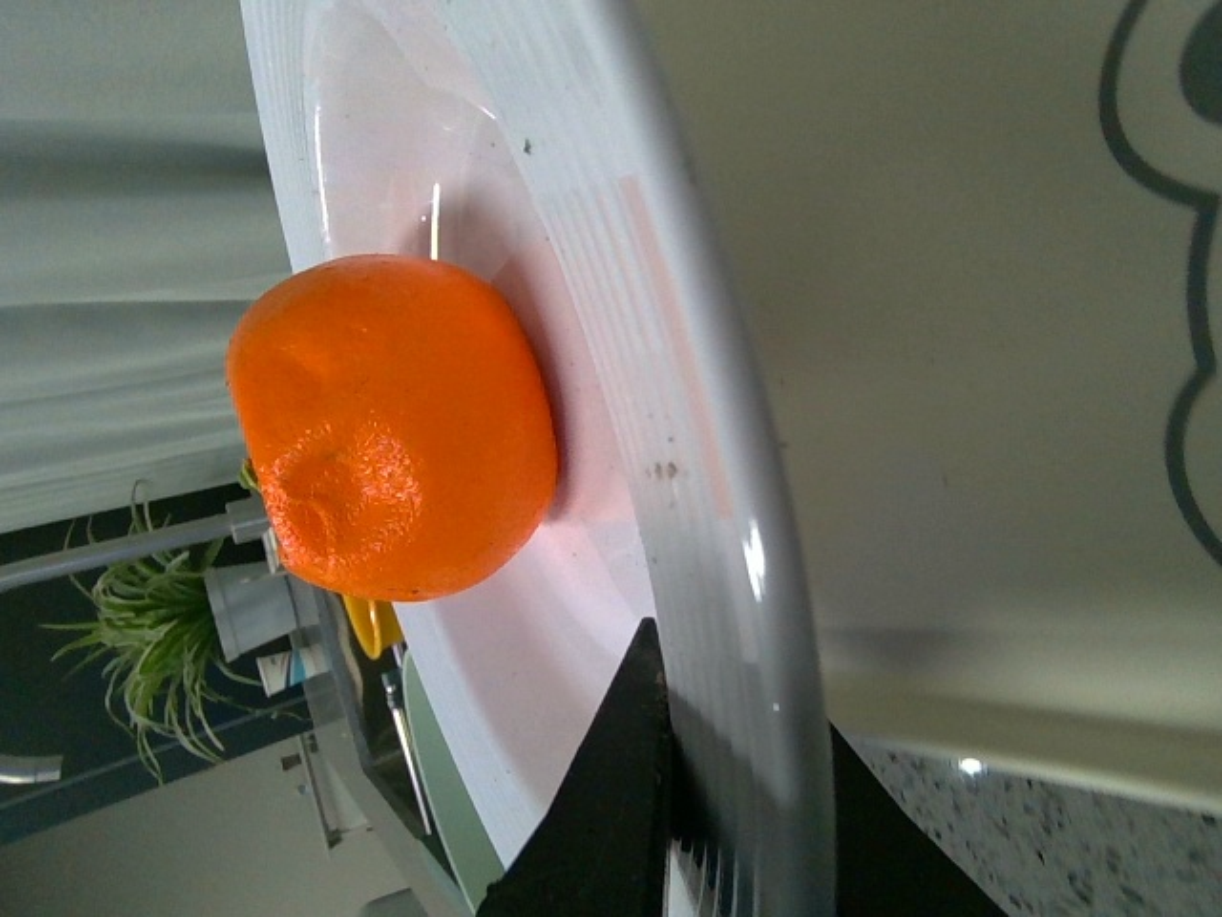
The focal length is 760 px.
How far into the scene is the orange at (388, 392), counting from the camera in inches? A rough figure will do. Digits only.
5

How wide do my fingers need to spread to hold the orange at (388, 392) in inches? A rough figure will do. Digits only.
2

